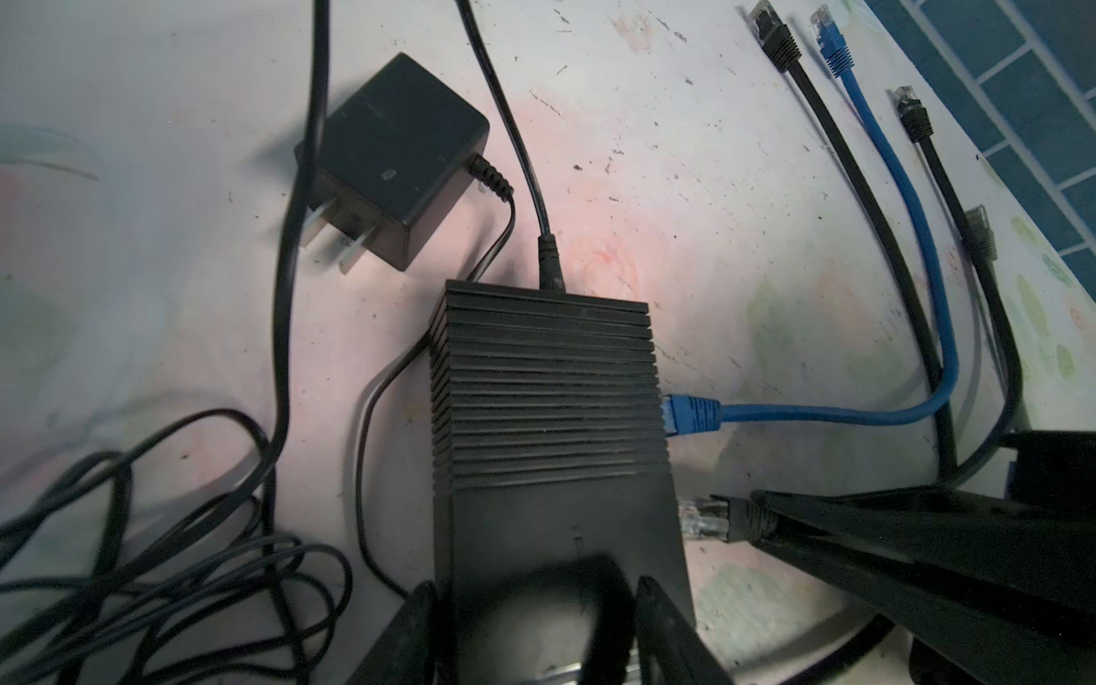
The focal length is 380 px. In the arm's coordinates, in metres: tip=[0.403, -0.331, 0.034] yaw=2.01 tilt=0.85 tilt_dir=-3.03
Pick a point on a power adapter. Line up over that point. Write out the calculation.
Power adapter: at (405, 136)
Going straight down, the gripper lands at: (529, 597)
Error right in the image ≈ -0.041 m
Error up in the image ≈ 0.114 m
Image right, in the arm's axes = (cos(yaw), sin(yaw)) = (cos(2.01), sin(2.01)) = (-0.425, 0.905)
Image up, in the arm's axes = (-sin(yaw), cos(yaw)) = (-0.905, -0.425)
Move = error right × image right + error up × image up = -0.041 × (-0.425, 0.905) + 0.114 × (-0.905, -0.425) = (-0.086, -0.086) m
New position = tip + move = (0.403, -0.331) + (-0.086, -0.086) = (0.317, -0.417) m
Distance to move = √((-0.086)² + (-0.086)²) = 0.122 m
Already lined up (within 0.02 m)? 0.122 ≥ 0.02, so no
